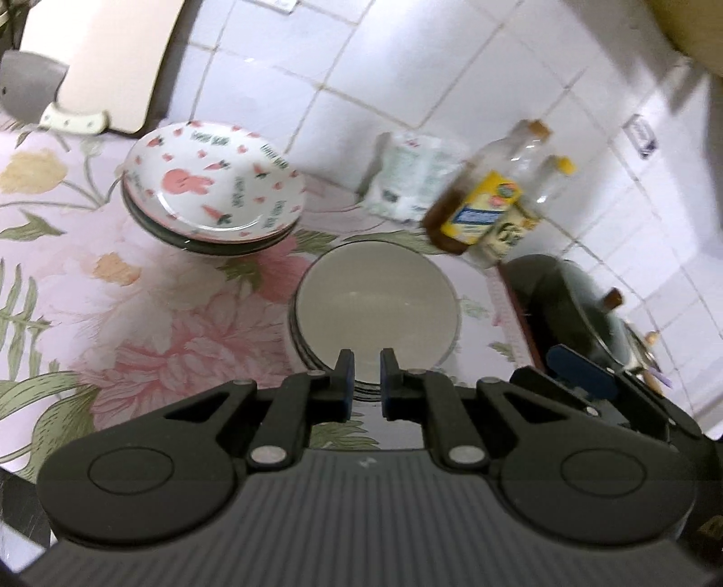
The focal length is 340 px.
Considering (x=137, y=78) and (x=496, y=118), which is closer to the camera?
(x=137, y=78)

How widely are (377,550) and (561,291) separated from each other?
59.8 cm

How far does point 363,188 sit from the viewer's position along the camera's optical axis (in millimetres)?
519

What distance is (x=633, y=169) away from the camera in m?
0.50

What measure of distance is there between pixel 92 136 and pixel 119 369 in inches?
12.21

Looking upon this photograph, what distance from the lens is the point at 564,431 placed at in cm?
6.1

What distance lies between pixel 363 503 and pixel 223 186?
0.36 m

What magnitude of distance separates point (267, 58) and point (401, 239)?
1.043 ft

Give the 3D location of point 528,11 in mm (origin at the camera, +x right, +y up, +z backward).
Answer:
(215, 356, -299)

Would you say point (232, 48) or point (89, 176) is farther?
point (232, 48)

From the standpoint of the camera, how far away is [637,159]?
479 millimetres

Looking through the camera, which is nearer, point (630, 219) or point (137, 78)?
point (137, 78)

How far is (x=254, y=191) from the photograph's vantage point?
0.36 metres

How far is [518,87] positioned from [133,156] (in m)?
0.50

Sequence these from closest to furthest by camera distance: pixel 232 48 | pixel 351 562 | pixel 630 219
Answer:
1. pixel 351 562
2. pixel 232 48
3. pixel 630 219

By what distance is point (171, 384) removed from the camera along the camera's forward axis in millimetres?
218

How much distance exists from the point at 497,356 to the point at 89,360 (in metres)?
0.48

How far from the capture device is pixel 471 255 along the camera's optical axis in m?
0.58

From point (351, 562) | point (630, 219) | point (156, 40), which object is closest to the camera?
point (351, 562)

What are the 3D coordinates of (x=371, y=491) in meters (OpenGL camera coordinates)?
(0.001, -0.037, -0.051)

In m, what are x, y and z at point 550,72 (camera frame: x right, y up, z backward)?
(0.272, 0.305, -0.371)

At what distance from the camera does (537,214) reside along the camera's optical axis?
51.3 centimetres

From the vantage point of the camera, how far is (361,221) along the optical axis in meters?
0.47
